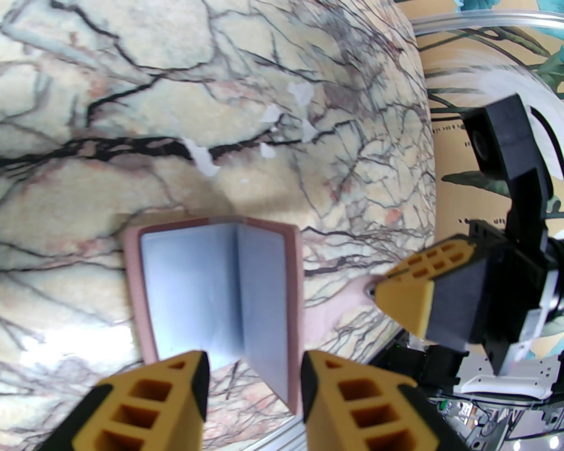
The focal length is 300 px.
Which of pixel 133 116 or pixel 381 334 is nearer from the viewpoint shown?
pixel 133 116

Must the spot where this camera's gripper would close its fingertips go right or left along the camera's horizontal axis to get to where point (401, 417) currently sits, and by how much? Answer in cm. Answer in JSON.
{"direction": "right", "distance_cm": 3.8}

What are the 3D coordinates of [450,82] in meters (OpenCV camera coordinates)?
(0.503, -0.346, 0.565)

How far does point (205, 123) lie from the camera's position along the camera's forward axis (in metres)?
0.179

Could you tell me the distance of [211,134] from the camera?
182 millimetres

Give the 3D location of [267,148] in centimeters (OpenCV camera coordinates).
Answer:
(0.9, -5.0, 21.7)

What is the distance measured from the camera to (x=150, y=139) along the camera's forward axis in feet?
0.508

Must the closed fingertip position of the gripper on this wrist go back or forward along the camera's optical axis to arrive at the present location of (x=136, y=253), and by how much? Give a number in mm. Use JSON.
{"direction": "forward", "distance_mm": 55}

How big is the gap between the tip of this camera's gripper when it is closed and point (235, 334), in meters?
0.107

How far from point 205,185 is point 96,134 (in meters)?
0.076

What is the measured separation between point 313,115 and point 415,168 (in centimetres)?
31.8

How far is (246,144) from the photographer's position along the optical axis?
0.666 ft

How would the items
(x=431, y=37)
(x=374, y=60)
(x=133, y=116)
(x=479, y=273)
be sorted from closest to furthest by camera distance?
(x=479, y=273), (x=133, y=116), (x=374, y=60), (x=431, y=37)

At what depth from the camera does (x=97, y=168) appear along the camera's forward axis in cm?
13.5

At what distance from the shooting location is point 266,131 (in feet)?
0.706

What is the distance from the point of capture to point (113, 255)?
143mm

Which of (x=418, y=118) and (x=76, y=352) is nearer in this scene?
(x=76, y=352)

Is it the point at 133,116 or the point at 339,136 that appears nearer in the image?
the point at 133,116

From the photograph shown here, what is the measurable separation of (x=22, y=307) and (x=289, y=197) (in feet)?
0.670

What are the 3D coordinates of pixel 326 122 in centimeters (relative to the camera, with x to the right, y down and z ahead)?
(6.8, -9.0, 26.8)

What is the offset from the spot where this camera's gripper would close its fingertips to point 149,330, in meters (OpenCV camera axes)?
(-0.057, 0.021, 0.062)

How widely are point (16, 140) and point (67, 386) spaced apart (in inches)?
5.39

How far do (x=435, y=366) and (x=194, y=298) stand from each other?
1.303 ft

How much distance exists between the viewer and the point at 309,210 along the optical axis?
0.830ft

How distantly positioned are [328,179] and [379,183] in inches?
4.83

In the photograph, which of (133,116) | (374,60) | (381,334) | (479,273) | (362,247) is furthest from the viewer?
(381,334)

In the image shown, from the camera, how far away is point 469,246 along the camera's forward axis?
0.435 feet
